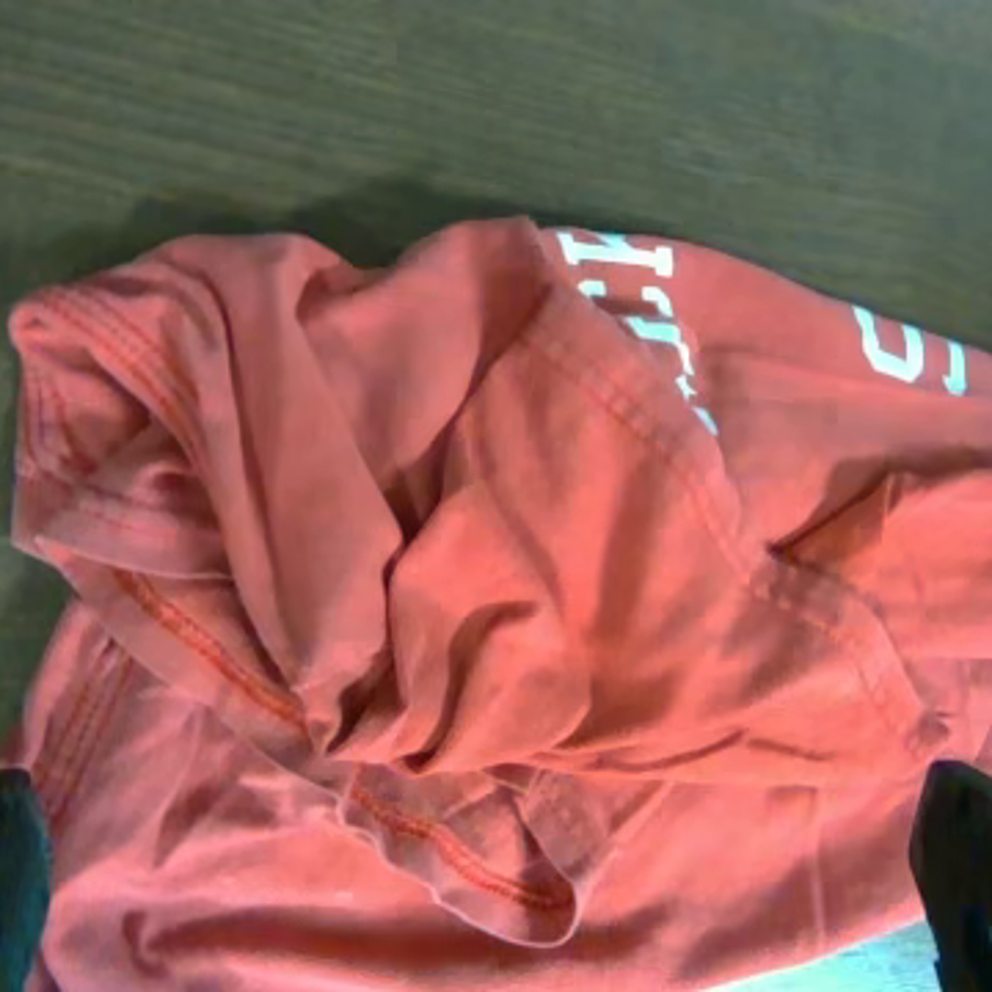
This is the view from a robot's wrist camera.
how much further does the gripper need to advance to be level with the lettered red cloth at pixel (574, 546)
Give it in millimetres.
134 mm
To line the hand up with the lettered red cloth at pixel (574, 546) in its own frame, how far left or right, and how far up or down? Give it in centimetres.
2.4 cm to the right; 4.2 cm down
